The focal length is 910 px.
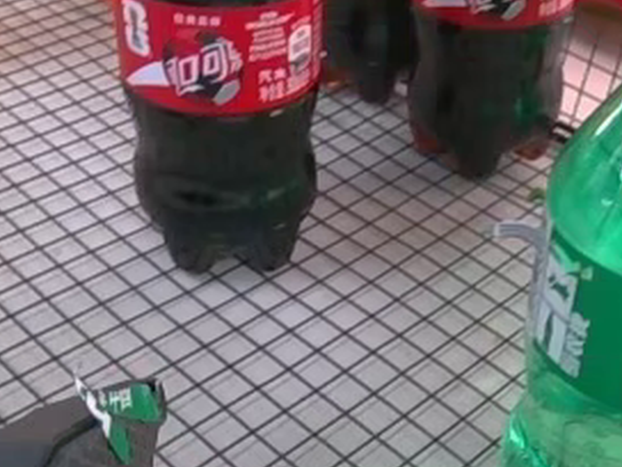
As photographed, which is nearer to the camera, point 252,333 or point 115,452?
point 115,452

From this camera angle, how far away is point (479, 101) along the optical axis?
34.1 cm

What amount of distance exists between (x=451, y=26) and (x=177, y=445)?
0.171 m

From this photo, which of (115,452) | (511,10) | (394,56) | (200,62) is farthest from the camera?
(394,56)

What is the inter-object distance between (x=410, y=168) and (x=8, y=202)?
0.158 m

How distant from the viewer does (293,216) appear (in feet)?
1.028

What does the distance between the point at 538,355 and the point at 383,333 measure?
4.58 inches

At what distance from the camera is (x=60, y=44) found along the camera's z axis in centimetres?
45.6

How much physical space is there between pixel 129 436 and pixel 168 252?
245 millimetres

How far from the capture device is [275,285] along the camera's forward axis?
0.323 m

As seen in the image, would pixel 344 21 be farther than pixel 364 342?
Yes

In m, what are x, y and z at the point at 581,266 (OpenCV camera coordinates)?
(0.051, 0.006, 0.169)

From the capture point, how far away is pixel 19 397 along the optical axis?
276 mm

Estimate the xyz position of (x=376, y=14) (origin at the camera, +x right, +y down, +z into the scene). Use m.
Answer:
(0.027, -0.086, 0.371)

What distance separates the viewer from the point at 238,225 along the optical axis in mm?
302

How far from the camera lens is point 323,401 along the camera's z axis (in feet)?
0.917

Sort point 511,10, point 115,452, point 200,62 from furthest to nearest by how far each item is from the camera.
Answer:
point 511,10 → point 200,62 → point 115,452

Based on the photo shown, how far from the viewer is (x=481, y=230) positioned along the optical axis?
1.156 feet

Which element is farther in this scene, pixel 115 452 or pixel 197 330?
pixel 197 330

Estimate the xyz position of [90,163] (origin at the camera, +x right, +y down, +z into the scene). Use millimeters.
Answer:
(-87, -27, 375)

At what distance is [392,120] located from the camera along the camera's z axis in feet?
1.331

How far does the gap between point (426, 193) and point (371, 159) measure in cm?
3.0

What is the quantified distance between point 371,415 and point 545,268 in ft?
0.359
